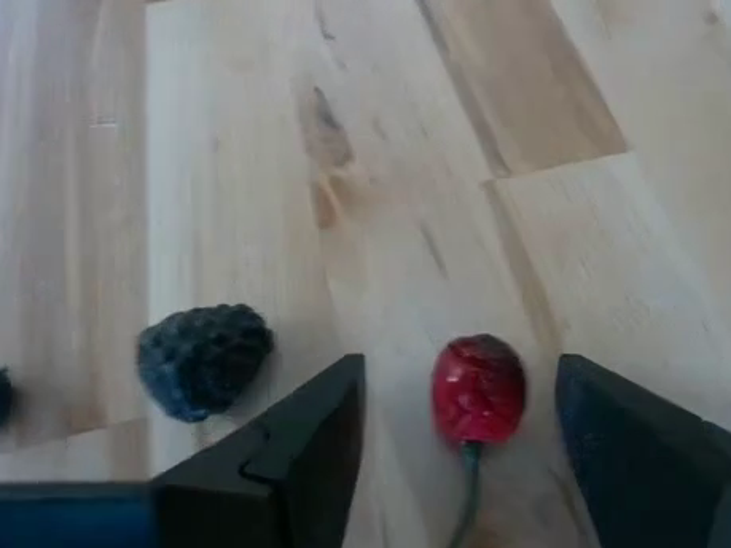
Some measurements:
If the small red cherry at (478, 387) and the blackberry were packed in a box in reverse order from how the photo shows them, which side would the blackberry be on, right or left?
right
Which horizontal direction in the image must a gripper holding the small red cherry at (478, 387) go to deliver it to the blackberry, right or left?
left
